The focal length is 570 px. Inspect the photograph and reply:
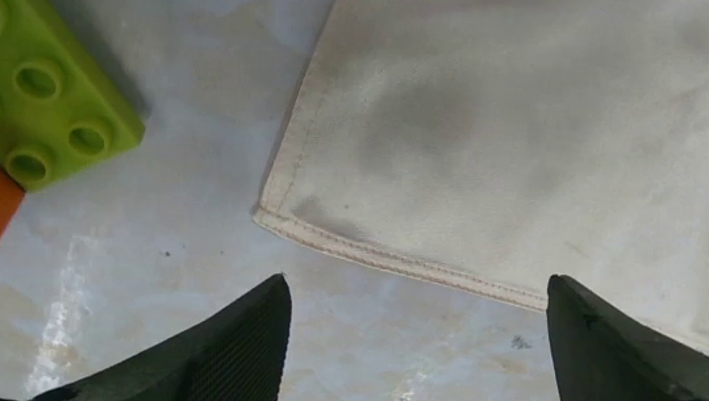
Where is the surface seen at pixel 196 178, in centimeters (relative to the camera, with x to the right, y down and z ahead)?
(-4.4, -0.6, 16.8)

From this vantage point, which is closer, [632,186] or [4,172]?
[4,172]

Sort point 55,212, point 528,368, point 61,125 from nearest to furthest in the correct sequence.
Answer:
point 61,125, point 55,212, point 528,368

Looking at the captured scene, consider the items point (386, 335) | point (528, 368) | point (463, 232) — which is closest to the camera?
point (463, 232)

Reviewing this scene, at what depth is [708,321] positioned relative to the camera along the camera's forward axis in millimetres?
249

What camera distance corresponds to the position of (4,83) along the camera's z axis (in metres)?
0.133

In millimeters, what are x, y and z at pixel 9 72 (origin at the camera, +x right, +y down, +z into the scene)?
(-74, -27, 132)

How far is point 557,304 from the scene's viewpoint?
0.133m

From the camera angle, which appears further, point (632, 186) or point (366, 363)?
point (366, 363)

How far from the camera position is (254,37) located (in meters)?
0.148

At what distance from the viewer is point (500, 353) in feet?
0.773

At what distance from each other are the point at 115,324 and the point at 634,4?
0.619ft

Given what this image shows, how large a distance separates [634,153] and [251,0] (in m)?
0.132

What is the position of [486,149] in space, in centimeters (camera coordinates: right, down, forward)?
(4.2, -1.6, 17.7)

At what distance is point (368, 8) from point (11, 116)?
87 mm

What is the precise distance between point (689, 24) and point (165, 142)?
15.6 cm

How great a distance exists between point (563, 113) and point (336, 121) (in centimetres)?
7.1

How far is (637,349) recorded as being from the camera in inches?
3.46

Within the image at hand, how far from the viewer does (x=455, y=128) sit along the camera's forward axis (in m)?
0.171

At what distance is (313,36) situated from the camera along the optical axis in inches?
5.88

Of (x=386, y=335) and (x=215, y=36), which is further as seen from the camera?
(x=386, y=335)

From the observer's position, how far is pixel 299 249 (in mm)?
187

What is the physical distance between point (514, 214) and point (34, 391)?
176mm
